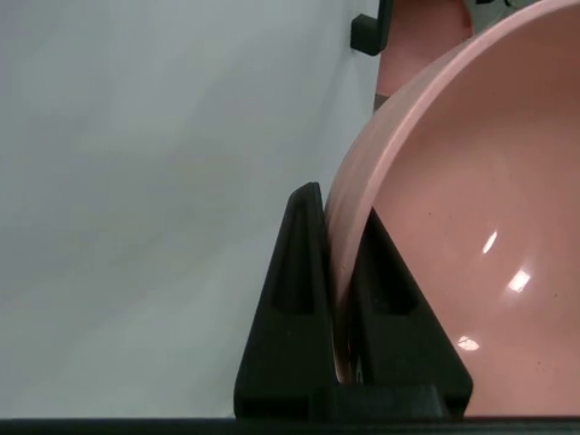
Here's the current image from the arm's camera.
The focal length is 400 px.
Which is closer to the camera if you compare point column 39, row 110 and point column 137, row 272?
point column 39, row 110
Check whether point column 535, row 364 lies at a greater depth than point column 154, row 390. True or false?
False.
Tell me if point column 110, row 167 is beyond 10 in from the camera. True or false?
False.
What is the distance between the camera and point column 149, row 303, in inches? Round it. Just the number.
10
